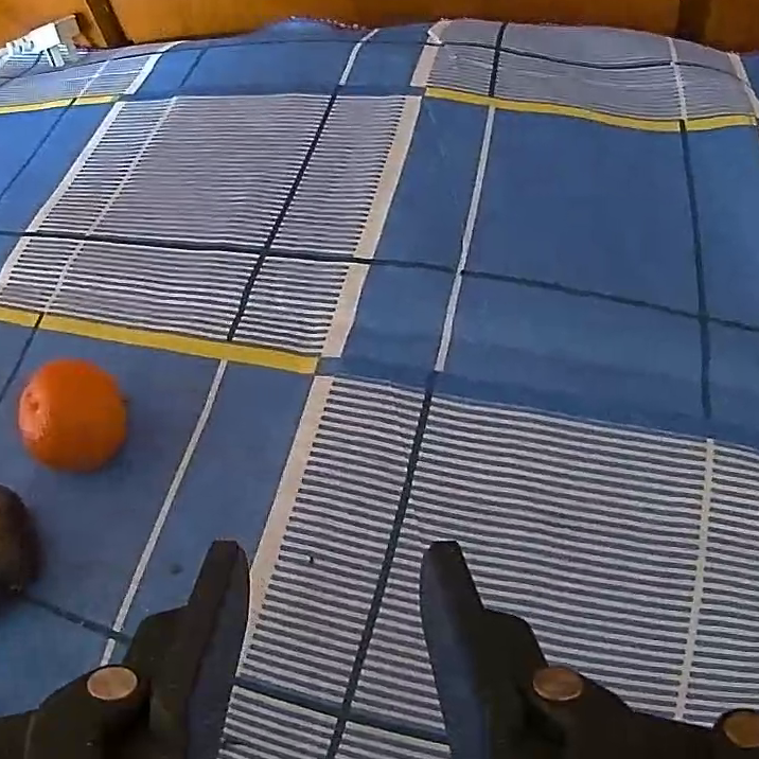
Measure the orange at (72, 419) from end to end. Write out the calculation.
True span ≈ 3.7 cm
Opposite edges: (72, 359), (72, 471)
Apparent span = 471 - 359 = 112 px
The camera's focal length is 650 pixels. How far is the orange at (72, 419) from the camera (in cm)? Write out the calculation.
Depth = focal length * true span / apparent span = 650 * 3.7 / 112 = 21.5 cm
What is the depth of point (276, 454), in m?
0.212
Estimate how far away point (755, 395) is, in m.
0.188
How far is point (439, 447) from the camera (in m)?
0.203
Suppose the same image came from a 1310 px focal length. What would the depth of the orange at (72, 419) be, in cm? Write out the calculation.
Depth = focal length * true span / apparent span = 1310 * 3.7 / 112 = 43.3 cm
